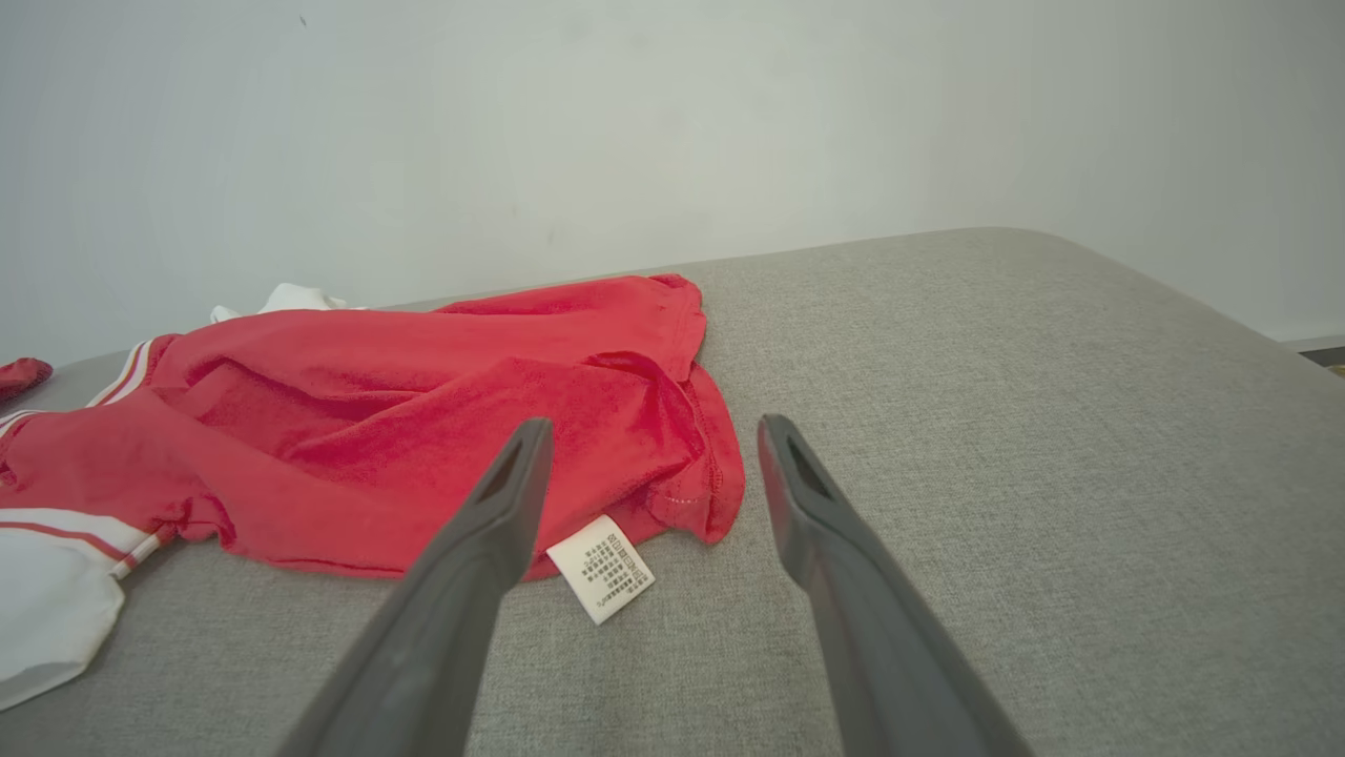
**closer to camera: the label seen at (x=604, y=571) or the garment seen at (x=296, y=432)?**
The label is the nearer one.

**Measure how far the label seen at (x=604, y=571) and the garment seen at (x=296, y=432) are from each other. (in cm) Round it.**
Somewhere around 20 cm.

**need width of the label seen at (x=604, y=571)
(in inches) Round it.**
Somewhere near 1 in.

